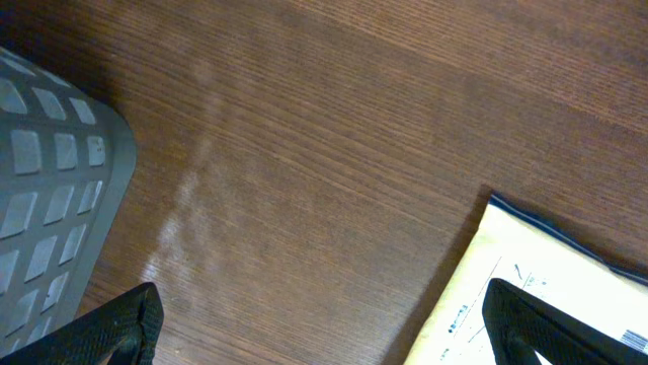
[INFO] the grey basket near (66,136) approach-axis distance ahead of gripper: 9.7 centimetres
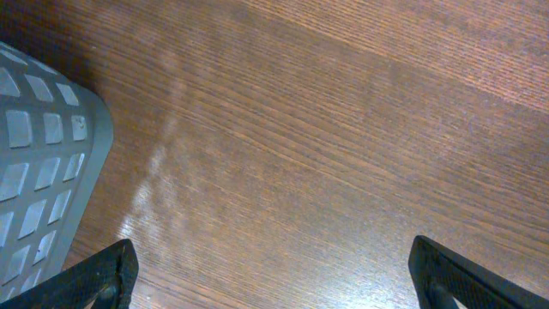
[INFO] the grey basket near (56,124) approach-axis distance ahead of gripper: 9.7 centimetres
